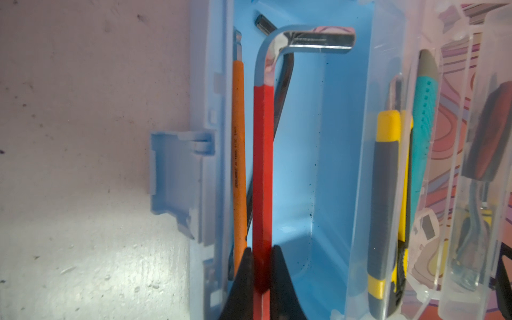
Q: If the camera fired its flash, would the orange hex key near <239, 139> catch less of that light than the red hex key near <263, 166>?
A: yes
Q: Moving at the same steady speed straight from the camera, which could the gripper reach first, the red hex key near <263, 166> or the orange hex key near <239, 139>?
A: the red hex key
